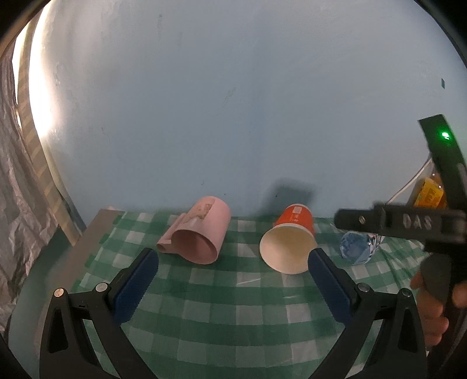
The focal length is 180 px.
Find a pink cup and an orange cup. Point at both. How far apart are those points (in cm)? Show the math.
Pink cup: at (193, 246), depth ≈ 26.7 cm
Orange cup: at (286, 246), depth ≈ 26.7 cm
Difference in the image plane ≈ 14.6 cm
Depth difference = 26.7 - 26.7 = 0.0 cm
Straight-line distance = sqrt(difference in the image plane^2 + depth difference^2) = sqrt(14.6^2 + 0.0^2) = 14.6 cm
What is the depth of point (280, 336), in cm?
17.0
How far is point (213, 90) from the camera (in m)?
0.242
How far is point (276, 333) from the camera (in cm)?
17.4
